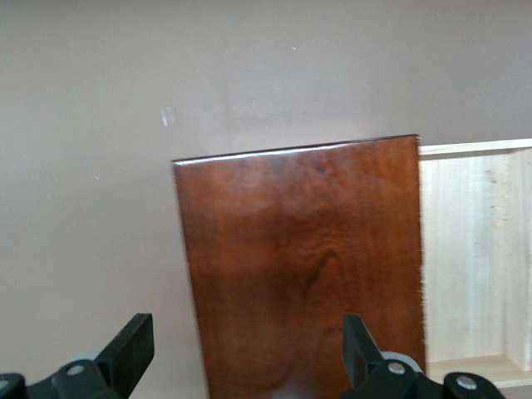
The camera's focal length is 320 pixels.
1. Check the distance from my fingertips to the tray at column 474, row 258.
~409 mm.
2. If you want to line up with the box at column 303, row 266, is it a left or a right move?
Right.
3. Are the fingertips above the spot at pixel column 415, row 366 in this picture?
Yes.
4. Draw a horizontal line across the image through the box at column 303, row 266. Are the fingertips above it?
No.
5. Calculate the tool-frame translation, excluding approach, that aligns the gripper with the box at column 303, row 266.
Right 48 mm and down 22 mm.
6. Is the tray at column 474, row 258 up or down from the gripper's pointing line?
Down.
